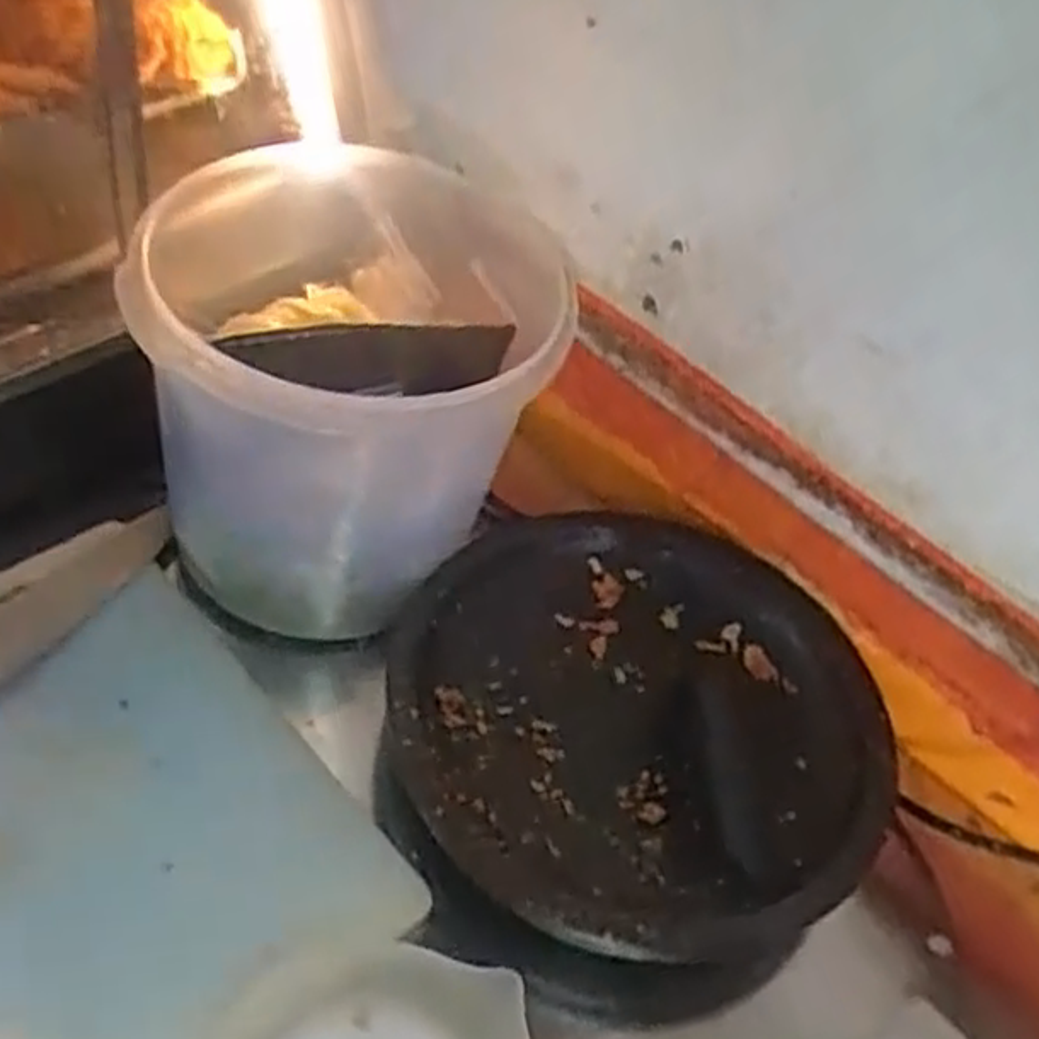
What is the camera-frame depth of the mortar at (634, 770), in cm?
71.2
